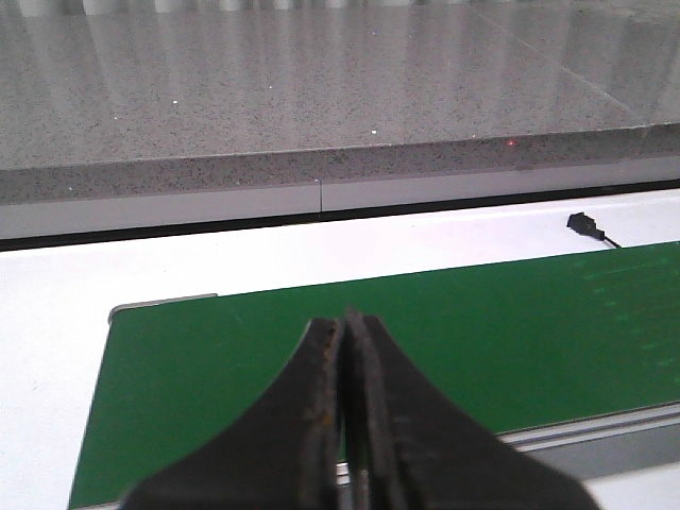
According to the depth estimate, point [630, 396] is 326mm from the camera.
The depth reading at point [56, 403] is 407mm.
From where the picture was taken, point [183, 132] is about 582mm away.
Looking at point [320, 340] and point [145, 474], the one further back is point [145, 474].
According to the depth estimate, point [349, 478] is 121mm from the camera.
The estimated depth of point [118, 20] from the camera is 975mm.
